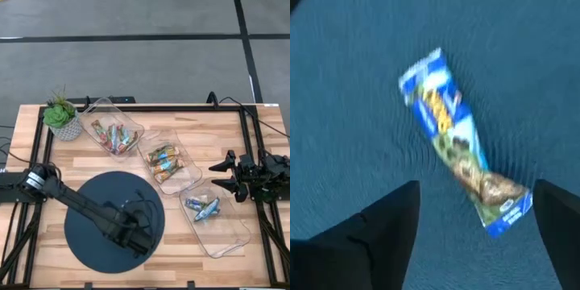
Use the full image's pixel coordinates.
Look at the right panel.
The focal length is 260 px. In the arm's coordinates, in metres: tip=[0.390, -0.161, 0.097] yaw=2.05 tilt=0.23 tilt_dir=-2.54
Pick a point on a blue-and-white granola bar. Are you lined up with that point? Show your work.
Blue-and-white granola bar: at (464, 157)
Spot straight below the gripper: (472, 159)
Error right in the picture ≈ -0.006 m
Error up in the picture ≈ 0.001 m
Picture right, in the arm's axes = (cos(yaw), sin(yaw)) = (cos(2.05), sin(2.05)) = (-0.461, 0.887)
Picture up, in the arm's axes = (-sin(yaw), cos(yaw)) = (-0.887, -0.461)
Move = error right * picture right + error up * picture up = -0.006 * (-0.461, 0.887) + 0.001 * (-0.887, -0.461) = (0.002, -0.006) m
Target = tip + move = (0.390, -0.161) + (0.002, -0.006) = (0.392, -0.167) m
Length of the move = sqrt(0.002^2 + (-0.006)^2) = 0.006 m
Lined up (within 0.02 m)? 0.006 < 0.02, so yes
